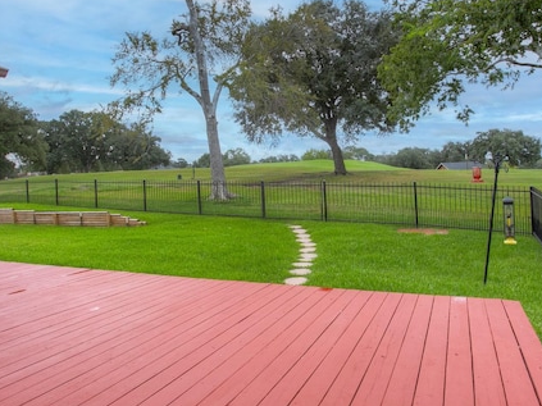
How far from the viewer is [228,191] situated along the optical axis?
1618 cm

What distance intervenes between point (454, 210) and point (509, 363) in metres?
10.4

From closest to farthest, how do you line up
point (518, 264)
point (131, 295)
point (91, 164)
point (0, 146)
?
point (131, 295)
point (518, 264)
point (0, 146)
point (91, 164)

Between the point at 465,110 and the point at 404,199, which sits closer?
the point at 465,110

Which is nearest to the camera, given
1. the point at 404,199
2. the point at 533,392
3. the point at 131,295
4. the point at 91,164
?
the point at 533,392

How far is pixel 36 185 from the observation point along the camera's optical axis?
21.6 meters

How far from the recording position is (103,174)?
34.2 meters

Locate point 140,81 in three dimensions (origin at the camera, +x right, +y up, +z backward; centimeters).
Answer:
(-446, 415, -1517)

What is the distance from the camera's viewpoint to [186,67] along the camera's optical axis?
15.6m

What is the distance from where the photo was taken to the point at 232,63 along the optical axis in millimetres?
15820

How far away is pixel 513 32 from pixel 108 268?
808 centimetres

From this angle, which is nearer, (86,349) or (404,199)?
(86,349)

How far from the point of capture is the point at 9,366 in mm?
2697

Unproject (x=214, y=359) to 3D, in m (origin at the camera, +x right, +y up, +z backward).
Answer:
(-0.35, -0.97, -2.80)

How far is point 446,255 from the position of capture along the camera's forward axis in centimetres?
722

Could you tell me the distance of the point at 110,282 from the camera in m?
5.02

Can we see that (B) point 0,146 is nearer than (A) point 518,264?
No

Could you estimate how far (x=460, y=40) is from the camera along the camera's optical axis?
9.96m

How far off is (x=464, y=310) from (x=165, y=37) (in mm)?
14503

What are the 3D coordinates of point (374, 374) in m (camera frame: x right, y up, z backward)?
(0.58, -0.97, -2.57)

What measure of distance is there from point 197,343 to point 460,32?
30.9 ft

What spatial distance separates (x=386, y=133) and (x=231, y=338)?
23.4 m

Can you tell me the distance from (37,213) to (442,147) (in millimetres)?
66236
